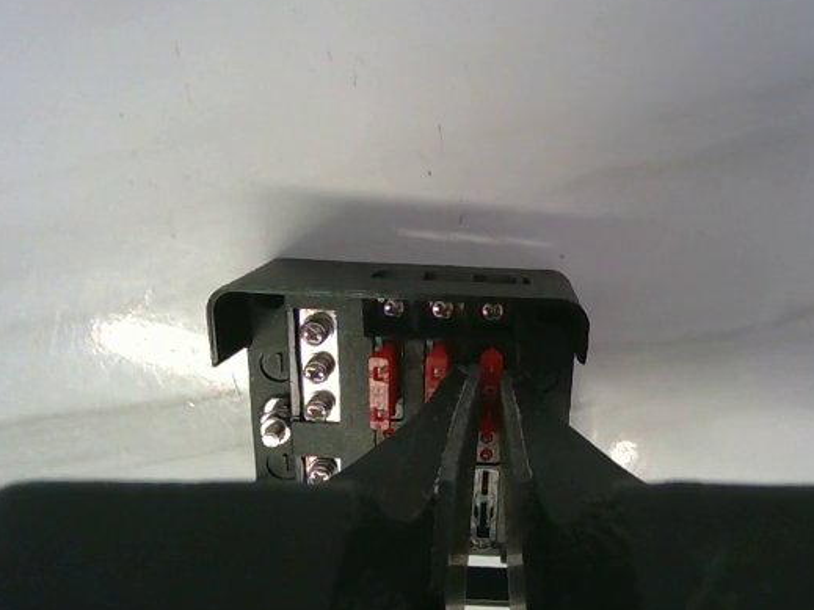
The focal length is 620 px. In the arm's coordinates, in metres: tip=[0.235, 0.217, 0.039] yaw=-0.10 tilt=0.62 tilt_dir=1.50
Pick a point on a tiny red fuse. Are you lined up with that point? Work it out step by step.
Tiny red fuse: pixel (386, 373)
Going straight down, the gripper lands at: (476, 381)
Offset right in the image ≈ -0.022 m
Offset up in the image ≈ 0.001 m
Image right, in the arm's axes = (cos(yaw), sin(yaw)) = (cos(-0.10), sin(-0.10)) = (0.995, -0.100)
Image up, in the arm's axes = (-sin(yaw), cos(yaw)) = (0.100, 0.995)
Move = offset right × image right + offset up × image up = -0.022 × (0.995, -0.100) + 0.001 × (0.100, 0.995) = (-0.022, 0.003) m
Goal = tip + move = (0.235, 0.217) + (-0.022, 0.003) = (0.213, 0.220) m
Distance to move = √((-0.022)² + 0.003²) = 0.022 m
Lined up (within 0.02 m)? 0.022 ≥ 0.02, so no
